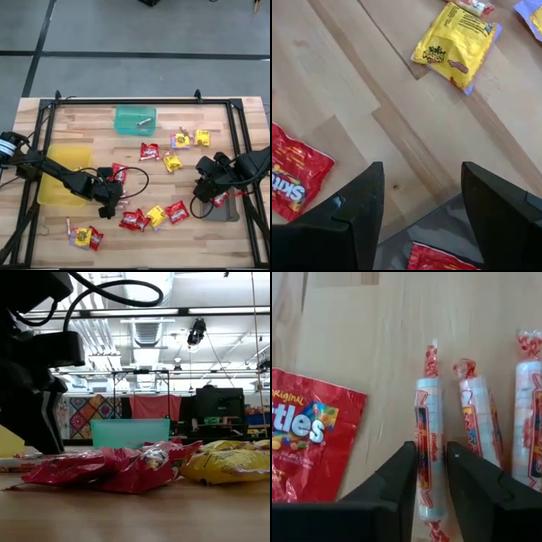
> What's the distance to pixel [486, 386] from the camera position?
Around 10.8 cm
> Depth to the red packet located at [276, 429], please.
Around 12.4 cm
> Estimate depth: pixel [532, 349].
Around 11.4 cm
> I'd like to know the distance between pixel [390, 388] and the red packet located at [276, 429].
Around 6.2 cm
> the depth at pixel [288, 473]?
Around 12.1 cm
> For this image, is pixel [390, 388] less than 30 cm away from the camera? True or false?
True
